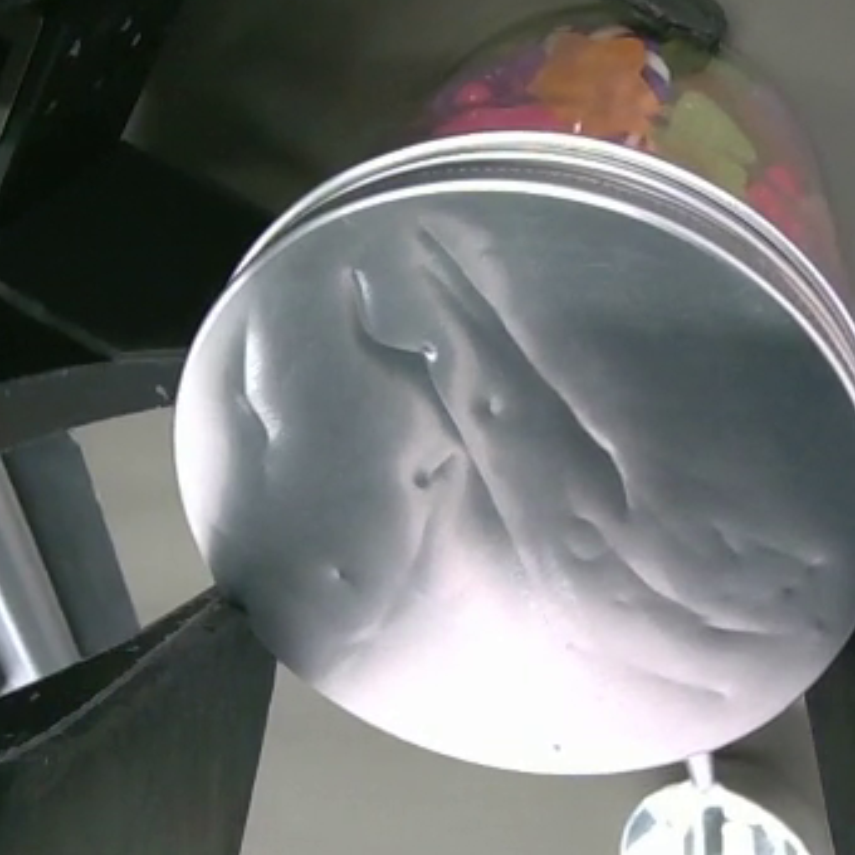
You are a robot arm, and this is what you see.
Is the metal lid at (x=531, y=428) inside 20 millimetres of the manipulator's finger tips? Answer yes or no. no
